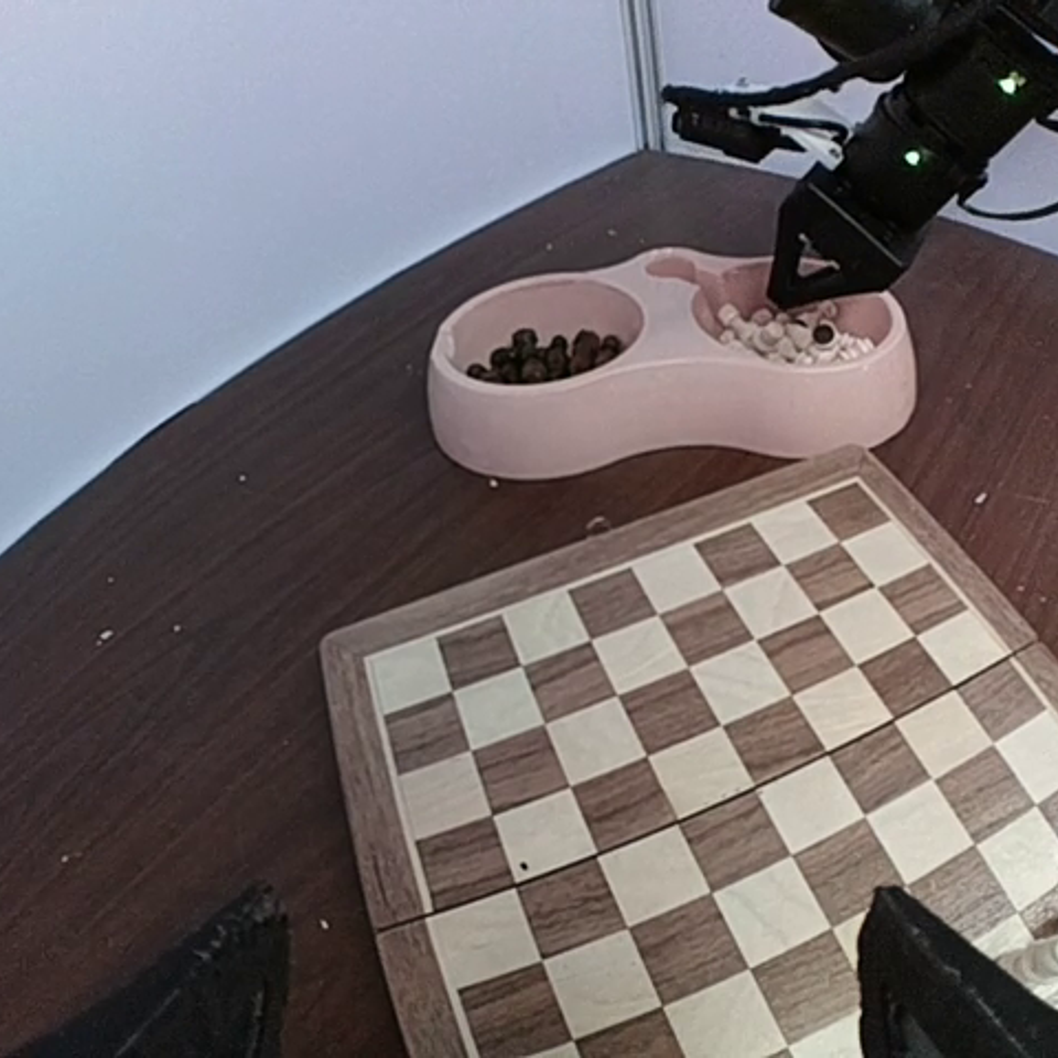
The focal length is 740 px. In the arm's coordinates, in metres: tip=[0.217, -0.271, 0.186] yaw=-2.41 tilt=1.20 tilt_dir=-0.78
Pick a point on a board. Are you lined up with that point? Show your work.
Board: at (644, 759)
Where the gripper would land if lowered vertically: (647, 1053)
Gap right in the image ~ 0.005 m
Gap up in the image ~ 0.104 m
Image right, in the arm's axes = (cos(yaw), sin(yaw)) = (cos(-2.41), sin(-2.41)) = (-0.744, -0.668)
Image up, in the arm's axes = (-sin(yaw), cos(yaw)) = (0.668, -0.744)
Move = gap right * image right + gap up * image up = 0.005 * (-0.744, -0.668) + 0.104 * (0.668, -0.744) = (0.066, -0.081) m
Goal = tip + move = (0.217, -0.271) + (0.066, -0.081) = (0.283, -0.352) m
Length of the move = sqrt(0.066**2 + (-0.081)**2) = 0.104 m
Lined up (within 0.02 m)? 0.104 >= 0.02, so no
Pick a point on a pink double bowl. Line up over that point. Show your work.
Pink double bowl: at (677, 391)
Where the gripper would land if lowered vertically: (647, 1053)
Gap right in the image ~ 0.036 m
Gap up in the image ~ 0.313 m
Image right, in the arm's axes = (cos(yaw), sin(yaw)) = (cos(-2.41), sin(-2.41)) = (-0.744, -0.668)
Image up, in the arm's axes = (-sin(yaw), cos(yaw)) = (0.668, -0.744)
Move = gap right * image right + gap up * image up = 0.036 * (-0.744, -0.668) + 0.313 * (0.668, -0.744) = (0.182, -0.257) m
Goal = tip + move = (0.217, -0.271) + (0.182, -0.257) = (0.399, -0.528) m
Length of the move = sqrt(0.182**2 + (-0.257)**2) = 0.315 m
Lined up to begin with (within 0.02 m)? 0.315 >= 0.02, so no
